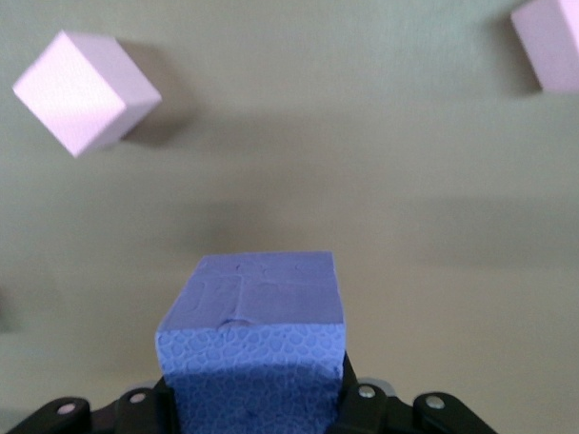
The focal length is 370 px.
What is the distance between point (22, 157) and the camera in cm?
34.2

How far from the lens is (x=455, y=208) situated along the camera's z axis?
12.41 inches

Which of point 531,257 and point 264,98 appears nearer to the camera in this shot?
point 264,98

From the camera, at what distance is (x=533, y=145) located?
29.0 centimetres

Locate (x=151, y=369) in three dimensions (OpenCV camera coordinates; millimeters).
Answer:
(-158, 176, 419)

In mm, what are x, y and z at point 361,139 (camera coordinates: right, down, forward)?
(59, -64, 303)

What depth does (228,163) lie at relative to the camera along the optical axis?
323mm

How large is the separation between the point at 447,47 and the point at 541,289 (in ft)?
0.762

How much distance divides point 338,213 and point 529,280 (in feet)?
0.608

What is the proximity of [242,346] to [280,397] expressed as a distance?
0.068 ft

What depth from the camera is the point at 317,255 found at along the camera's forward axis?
160 mm

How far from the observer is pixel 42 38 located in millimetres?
302

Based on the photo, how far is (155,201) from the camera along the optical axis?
34.3 cm

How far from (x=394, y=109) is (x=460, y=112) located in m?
0.051

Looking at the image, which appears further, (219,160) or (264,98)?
(219,160)

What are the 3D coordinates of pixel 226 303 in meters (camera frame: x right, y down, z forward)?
(-0.022, 0.029, 0.125)

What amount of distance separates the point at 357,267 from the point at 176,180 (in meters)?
0.185

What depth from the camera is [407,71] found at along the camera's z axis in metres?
0.281

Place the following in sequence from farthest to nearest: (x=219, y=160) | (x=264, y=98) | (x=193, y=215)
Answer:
(x=193, y=215), (x=219, y=160), (x=264, y=98)

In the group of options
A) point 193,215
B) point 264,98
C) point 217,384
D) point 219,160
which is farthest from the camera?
point 193,215

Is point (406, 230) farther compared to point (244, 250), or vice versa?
point (244, 250)

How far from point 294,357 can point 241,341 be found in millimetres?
17

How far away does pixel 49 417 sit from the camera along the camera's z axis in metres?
0.099
